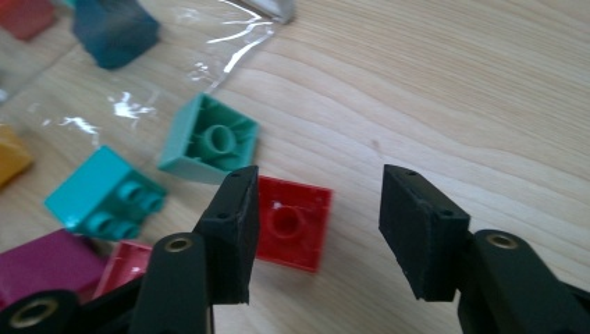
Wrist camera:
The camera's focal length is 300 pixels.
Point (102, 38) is 2.1 cm above the table.
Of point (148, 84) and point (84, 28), point (84, 28) is higher.
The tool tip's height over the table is 2.8 cm.
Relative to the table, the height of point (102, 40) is 2.0 cm.
